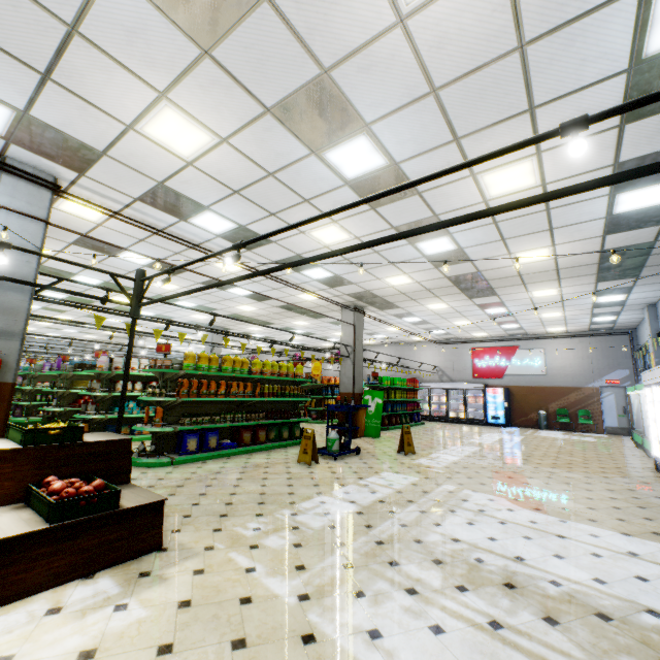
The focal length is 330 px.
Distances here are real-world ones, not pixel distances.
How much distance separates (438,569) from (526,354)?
18.0 meters

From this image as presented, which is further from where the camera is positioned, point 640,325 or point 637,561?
point 640,325

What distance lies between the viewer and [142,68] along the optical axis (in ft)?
11.9

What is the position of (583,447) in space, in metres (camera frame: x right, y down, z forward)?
(8.67, 4.01, 11.30)

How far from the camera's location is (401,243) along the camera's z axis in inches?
302

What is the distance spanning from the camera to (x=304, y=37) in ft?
10.7

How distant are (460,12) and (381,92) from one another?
3.35 feet

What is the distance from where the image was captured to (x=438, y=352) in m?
21.1

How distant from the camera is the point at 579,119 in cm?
205

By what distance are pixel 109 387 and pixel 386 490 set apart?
27.2 ft

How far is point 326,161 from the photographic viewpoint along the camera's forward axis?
16.4 ft

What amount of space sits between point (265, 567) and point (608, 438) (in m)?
16.8

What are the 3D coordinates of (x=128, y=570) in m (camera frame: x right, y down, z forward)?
(-1.75, 2.09, 2.87)

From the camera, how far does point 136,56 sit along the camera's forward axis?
137 inches

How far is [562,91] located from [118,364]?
11.0 m

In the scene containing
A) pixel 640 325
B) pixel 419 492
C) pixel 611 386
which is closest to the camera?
pixel 419 492

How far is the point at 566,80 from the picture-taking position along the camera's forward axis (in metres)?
3.60

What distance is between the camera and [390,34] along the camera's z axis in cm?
320

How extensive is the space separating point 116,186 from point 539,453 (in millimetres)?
12340

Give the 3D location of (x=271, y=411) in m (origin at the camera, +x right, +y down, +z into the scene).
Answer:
(-1.72, 2.42, 9.74)

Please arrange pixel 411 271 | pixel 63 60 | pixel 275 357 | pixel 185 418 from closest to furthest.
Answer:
pixel 63 60, pixel 185 418, pixel 411 271, pixel 275 357

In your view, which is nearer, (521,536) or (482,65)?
(482,65)

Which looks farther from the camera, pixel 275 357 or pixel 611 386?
pixel 275 357
